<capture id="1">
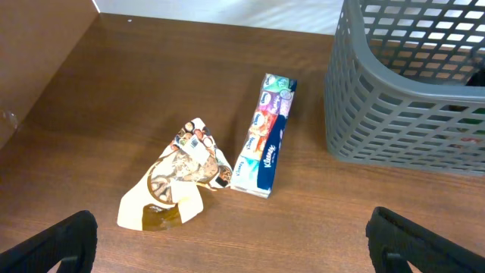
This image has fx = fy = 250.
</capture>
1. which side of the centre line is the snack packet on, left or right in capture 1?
Left
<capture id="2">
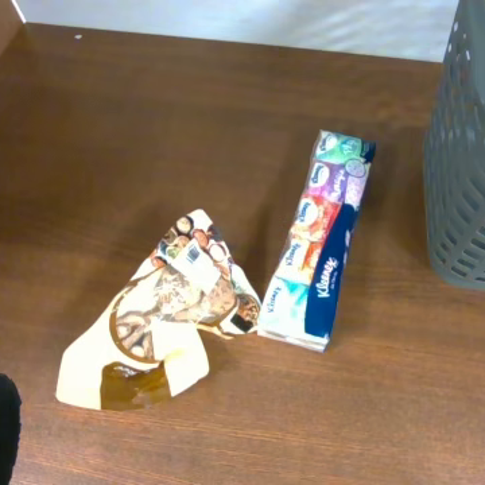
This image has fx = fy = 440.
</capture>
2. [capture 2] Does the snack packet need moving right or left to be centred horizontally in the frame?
Right
